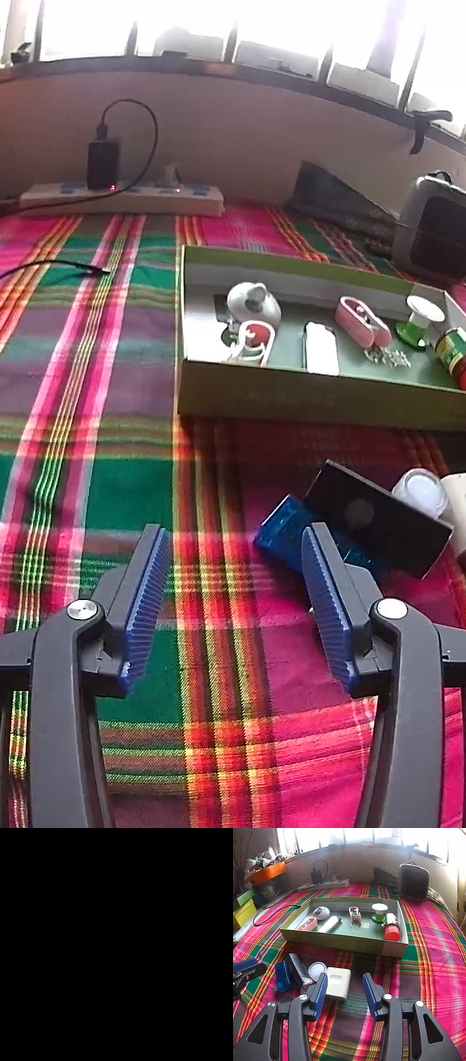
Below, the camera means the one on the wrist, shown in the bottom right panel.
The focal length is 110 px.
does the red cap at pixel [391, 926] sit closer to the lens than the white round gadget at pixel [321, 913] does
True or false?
true
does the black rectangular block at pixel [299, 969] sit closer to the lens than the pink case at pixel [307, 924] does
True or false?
true
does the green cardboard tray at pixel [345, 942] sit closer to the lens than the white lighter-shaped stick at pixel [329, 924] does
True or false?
true
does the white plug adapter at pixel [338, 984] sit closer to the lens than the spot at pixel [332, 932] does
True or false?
true
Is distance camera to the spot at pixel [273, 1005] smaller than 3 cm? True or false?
false
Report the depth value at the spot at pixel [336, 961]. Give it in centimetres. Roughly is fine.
18 cm
